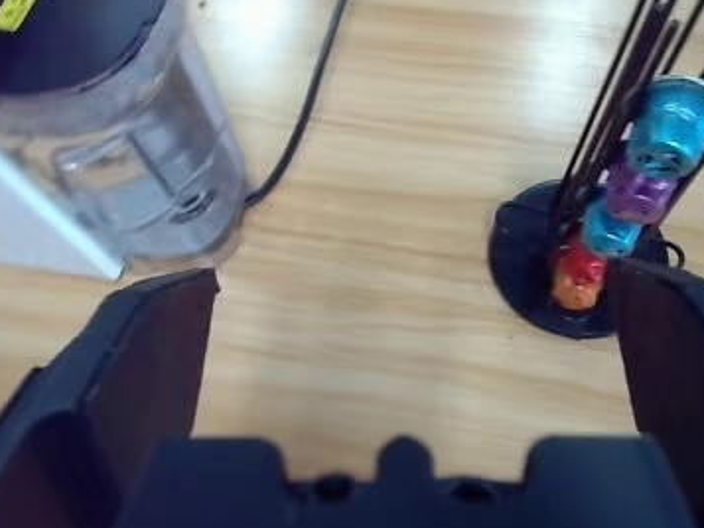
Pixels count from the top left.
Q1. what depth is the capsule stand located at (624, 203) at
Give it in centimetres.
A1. 23.5 centimetres

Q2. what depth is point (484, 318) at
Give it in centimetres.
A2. 35.3 centimetres

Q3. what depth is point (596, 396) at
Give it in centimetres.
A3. 32.6 centimetres

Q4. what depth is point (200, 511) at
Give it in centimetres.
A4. 5.4 centimetres

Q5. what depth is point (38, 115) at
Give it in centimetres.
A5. 24.0 centimetres

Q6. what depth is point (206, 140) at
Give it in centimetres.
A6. 31.9 centimetres

